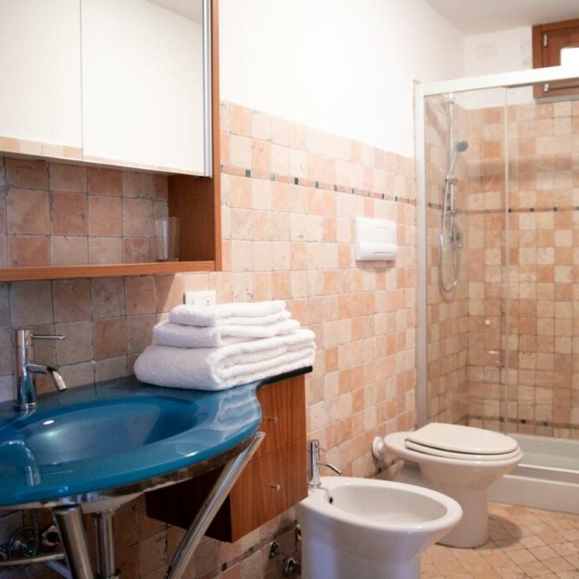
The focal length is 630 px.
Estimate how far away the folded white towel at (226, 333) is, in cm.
144.5
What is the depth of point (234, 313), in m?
1.474
